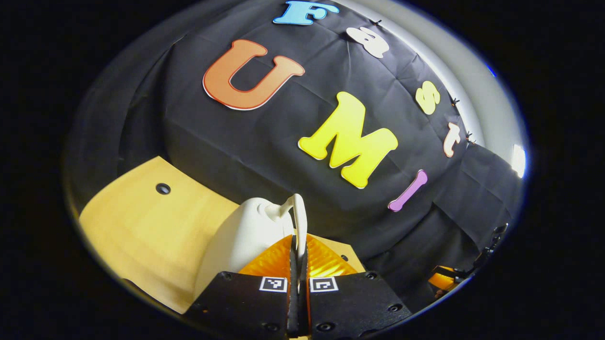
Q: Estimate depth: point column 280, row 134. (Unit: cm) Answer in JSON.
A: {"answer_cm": 45.7}
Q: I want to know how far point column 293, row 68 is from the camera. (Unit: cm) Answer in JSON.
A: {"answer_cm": 38.1}
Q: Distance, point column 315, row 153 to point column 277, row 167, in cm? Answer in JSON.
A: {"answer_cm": 13.7}
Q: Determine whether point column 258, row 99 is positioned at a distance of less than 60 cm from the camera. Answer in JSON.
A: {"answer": true}
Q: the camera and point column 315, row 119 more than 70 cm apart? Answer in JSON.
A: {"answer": false}
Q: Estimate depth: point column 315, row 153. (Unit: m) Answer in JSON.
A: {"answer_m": 0.499}
